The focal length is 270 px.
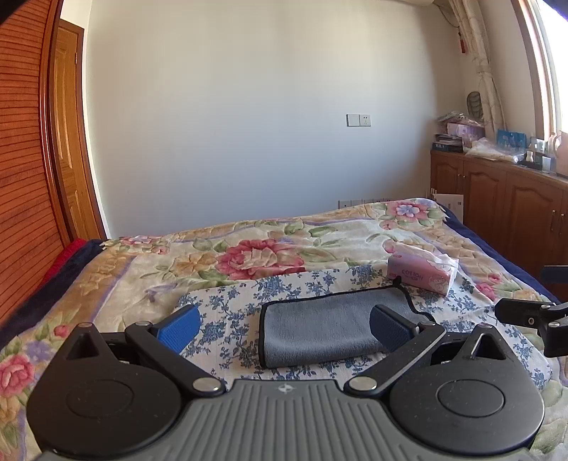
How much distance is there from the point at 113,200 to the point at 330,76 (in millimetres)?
1763

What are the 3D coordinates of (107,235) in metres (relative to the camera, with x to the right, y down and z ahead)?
(-1.367, -0.076, 1.672)

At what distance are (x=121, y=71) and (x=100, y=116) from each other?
0.36 metres

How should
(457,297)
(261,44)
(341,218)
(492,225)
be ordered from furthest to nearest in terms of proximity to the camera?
(261,44) → (492,225) → (341,218) → (457,297)

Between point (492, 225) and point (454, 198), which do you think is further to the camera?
point (454, 198)

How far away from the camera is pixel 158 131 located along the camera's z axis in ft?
4.92

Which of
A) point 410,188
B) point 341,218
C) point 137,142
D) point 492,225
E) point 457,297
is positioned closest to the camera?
point 457,297

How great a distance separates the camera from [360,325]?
441 millimetres

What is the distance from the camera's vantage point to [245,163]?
1.66 metres

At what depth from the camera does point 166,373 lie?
64 millimetres

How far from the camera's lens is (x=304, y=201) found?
179.2cm

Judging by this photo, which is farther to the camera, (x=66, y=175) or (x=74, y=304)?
(x=66, y=175)

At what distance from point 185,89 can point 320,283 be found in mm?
1556

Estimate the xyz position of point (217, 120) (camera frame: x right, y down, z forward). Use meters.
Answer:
(-0.449, -0.804, 1.526)

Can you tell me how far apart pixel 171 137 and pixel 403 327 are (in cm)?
180.5

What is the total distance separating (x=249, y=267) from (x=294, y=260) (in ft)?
0.43

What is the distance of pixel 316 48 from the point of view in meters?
1.38

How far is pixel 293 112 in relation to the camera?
1553 mm

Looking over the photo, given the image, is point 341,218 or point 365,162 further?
point 365,162

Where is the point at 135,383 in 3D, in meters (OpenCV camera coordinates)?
(-0.040, 0.037, 0.054)

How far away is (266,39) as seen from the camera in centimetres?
133.1

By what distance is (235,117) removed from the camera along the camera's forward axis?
60.21 inches

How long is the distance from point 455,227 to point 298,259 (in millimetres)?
623
